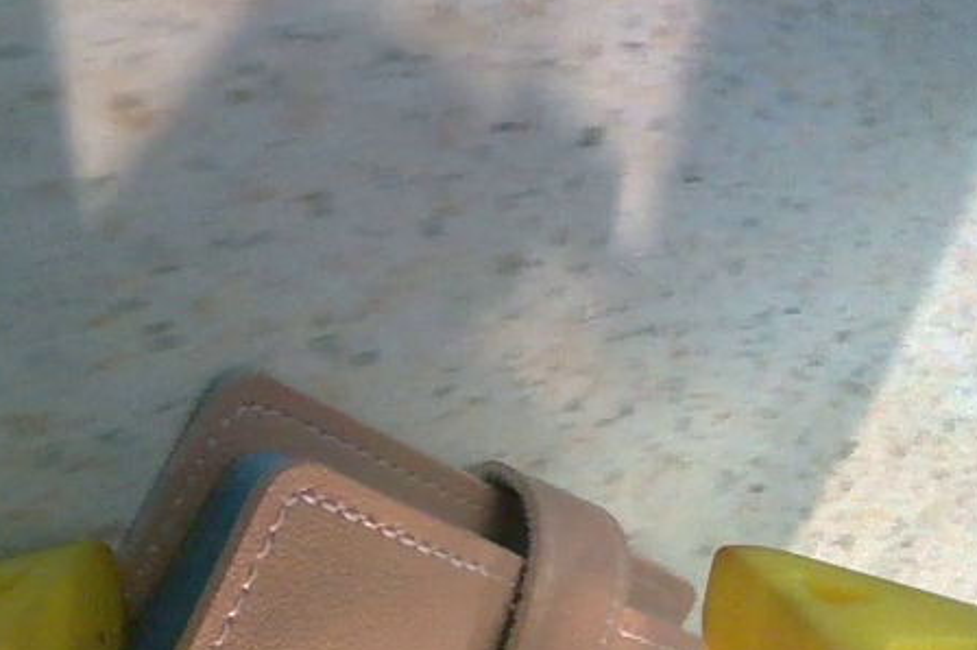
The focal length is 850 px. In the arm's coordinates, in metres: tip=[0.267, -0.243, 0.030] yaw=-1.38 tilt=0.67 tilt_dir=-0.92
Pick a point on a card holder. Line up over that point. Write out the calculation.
Card holder: at (354, 629)
Going straight down, the gripper lands at: (401, 584)
Gap right in the picture ~ -0.007 m
Gap up in the picture ~ -0.003 m
Picture right, in the arm's axes = (cos(yaw), sin(yaw)) = (cos(-1.38), sin(-1.38)) = (0.190, -0.982)
Picture up, in the arm's axes = (-sin(yaw), cos(yaw)) = (0.982, 0.190)
Move = gap right * picture right + gap up * picture up = -0.007 * (0.190, -0.982) + (-0.003) * (0.982, 0.190) = (-0.004, 0.006) m
Goal = tip + move = (0.267, -0.243) + (-0.004, 0.006) = (0.263, -0.237) m
Length of the move = sqrt((-0.004)**2 + 0.006**2) = 0.007 m
Lined up to begin with (within 0.02 m)? 0.007 < 0.02, so yes
